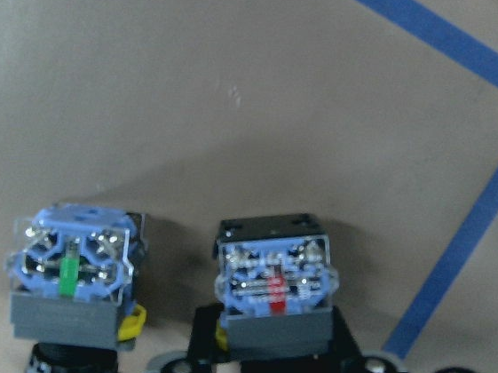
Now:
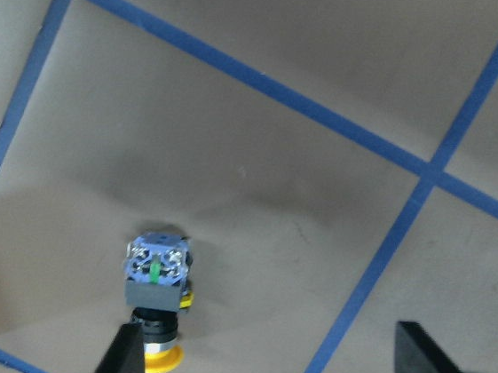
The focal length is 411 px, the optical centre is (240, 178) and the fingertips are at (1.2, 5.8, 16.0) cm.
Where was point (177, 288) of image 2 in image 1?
[113, 305]
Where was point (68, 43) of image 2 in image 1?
out of view
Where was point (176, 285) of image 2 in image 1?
[110, 299]
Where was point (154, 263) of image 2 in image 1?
[69, 257]
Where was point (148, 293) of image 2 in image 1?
[57, 316]
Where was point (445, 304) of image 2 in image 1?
out of view
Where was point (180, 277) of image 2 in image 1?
[119, 284]
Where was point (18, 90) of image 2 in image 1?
out of view
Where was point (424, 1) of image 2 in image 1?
out of view
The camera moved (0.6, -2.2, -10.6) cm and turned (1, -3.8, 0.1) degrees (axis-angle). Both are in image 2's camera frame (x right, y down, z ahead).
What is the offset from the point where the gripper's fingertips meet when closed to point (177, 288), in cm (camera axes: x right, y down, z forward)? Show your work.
Match in image 1: (113, 305)
Lens distortion: small
With the camera's turn undone = (113, 305) rotated by (-1, 3.8, -0.1) degrees = (142, 311)
Parallax in x = 142 − 177 = -35 px
Pixels from centre = 142 − 240 = -98 px
Depth = (focal length × move right − pixels from centre × move ahead) / parallax = (411 × 0.6 − (-98) × (-10.6)) / (-35) = (246.6 − 1038.8) / (-35) = -792.2 / (-35) = 22.6 cm
Right of the camera = (x − centre x) × depth / focal length = (177 − 240) × 22.6 / 411 = -3.5 cm
Down from the camera = (y − centre y) × depth / focal length = (288 − 178) × 22.6 / 411 = 6.0 cm
From the fingertips = (right, down, depth) − fingertips = (-3.5, 6.0, 22.6) − (1.2, 5.8, 16.0) = (-4.7, 0.2, 6.6) cm
Would the fingertips close on that exact spot? no
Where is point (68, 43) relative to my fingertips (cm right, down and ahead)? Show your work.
Match in image 1: out of view, so can't triangulate
Depth by eye ≈ 23.8 cm
Right of the camera = (x − centre x) × depth / focal length = (68 − 240) × 23.8 / 411 = -10.0 cm
Down from the camera = (y − centre y) × depth / focal length = (43 − 178) × 23.8 / 411 = -7.8 cm
From the fingertips = (right, down, depth) − fingertips = (-10.0, -7.8, 23.8) − (1.2, 5.8, 16.0) = (-11.2, -13.6, 7.8) cm
Would the fingertips close on that exact spot? no
